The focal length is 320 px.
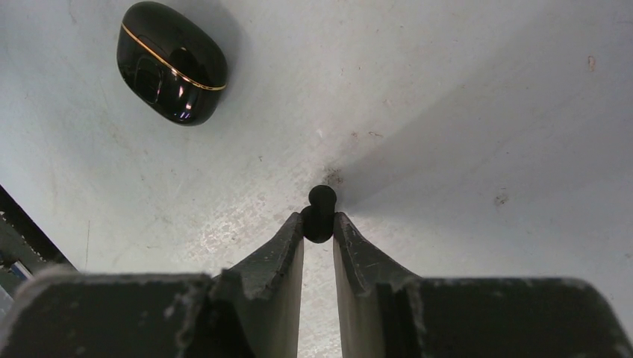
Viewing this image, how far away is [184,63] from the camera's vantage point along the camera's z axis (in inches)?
5.25

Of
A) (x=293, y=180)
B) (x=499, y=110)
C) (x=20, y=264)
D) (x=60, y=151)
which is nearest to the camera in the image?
(x=499, y=110)

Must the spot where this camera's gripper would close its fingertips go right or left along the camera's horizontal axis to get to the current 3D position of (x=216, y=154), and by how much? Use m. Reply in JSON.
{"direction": "left", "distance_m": 0.055}

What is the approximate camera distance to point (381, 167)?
5.52 inches

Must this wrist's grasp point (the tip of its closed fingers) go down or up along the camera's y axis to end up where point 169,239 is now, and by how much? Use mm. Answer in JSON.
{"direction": "down", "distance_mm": 23}

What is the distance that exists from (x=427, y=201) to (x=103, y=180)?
8.44 inches

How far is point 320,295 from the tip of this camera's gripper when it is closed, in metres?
0.059

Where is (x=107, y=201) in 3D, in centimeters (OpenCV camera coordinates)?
(-15.2, 1.6, 22.9)

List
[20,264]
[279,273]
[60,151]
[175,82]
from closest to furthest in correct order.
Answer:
[279,273]
[175,82]
[60,151]
[20,264]

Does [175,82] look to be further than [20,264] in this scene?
No

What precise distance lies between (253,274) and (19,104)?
0.259m

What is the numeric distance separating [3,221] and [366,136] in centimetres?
36.7

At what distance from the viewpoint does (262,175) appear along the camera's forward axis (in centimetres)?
16.7

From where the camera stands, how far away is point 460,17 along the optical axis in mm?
109

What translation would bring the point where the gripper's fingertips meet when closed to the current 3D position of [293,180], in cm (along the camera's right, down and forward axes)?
(-1.2, -1.7, 1.1)

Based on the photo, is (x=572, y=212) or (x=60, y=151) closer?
(x=572, y=212)

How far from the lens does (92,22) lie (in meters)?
0.172

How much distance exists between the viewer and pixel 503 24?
0.105m

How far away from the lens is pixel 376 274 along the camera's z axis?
77 mm

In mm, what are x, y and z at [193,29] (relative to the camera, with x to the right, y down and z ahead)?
(-54, -64, 136)

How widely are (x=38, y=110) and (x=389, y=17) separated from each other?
9.55 inches

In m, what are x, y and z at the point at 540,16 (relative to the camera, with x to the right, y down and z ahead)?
(0.070, -0.052, 0.101)

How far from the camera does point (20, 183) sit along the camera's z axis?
0.881 feet

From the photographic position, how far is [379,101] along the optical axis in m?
0.130

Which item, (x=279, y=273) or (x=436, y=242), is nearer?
(x=279, y=273)

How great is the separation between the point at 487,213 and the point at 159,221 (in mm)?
195

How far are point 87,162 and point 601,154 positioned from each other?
28.0cm
